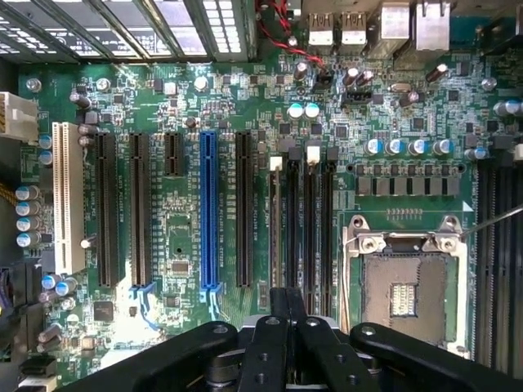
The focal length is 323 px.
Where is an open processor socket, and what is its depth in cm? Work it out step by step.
Location: (404, 286)
Opposite edges: (342, 285), (466, 287)
Size in pixels = √((466 − 342)² + (287 − 285)²) = 124 px
Actual size ≈ 7.6 cm
Depth = focal length × actual size / size in pixels = 323 × 7.6 / 124 = 19.8 cm
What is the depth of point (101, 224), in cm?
18.4
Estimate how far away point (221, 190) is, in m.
0.192
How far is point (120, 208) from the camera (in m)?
0.192
